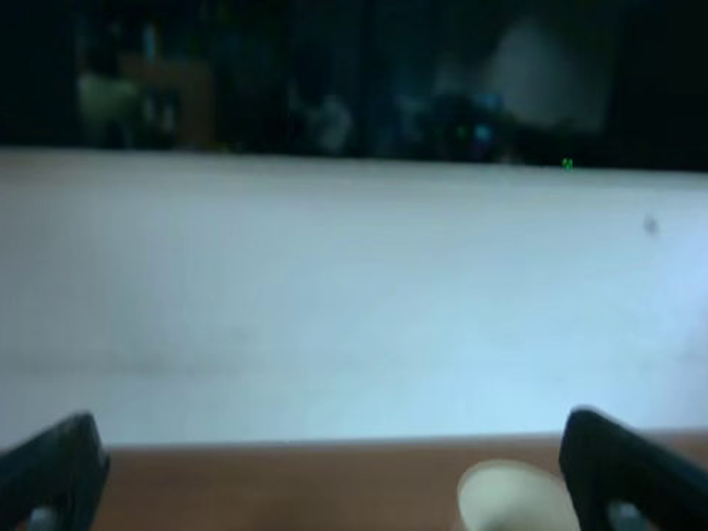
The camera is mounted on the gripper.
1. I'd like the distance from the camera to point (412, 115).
563 millimetres
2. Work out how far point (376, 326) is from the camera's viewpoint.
633 millimetres
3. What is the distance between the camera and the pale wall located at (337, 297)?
611 millimetres
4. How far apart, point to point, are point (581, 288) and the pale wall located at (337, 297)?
336 millimetres
